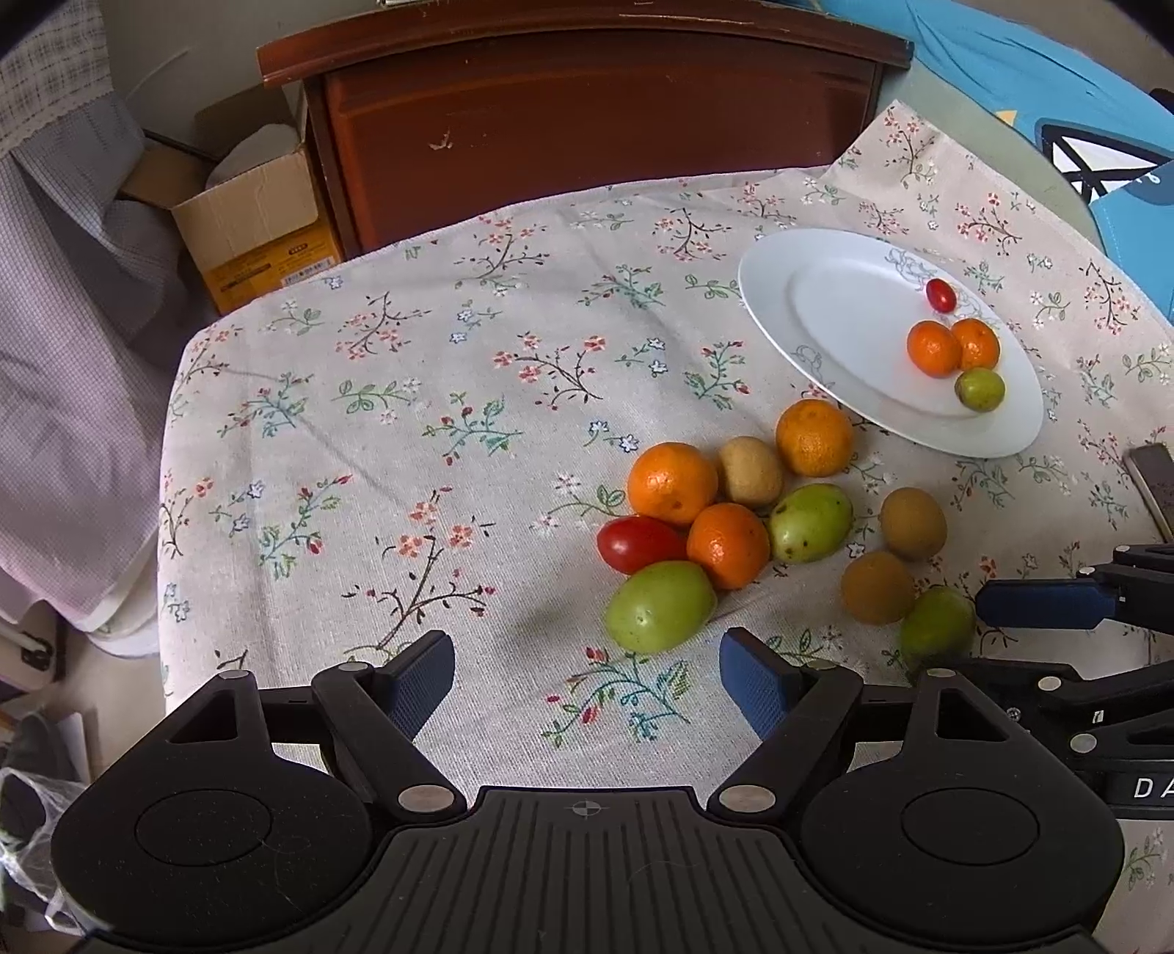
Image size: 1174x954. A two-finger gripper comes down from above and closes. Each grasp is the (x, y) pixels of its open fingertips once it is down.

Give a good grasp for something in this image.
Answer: [[589, 482], [763, 627]]

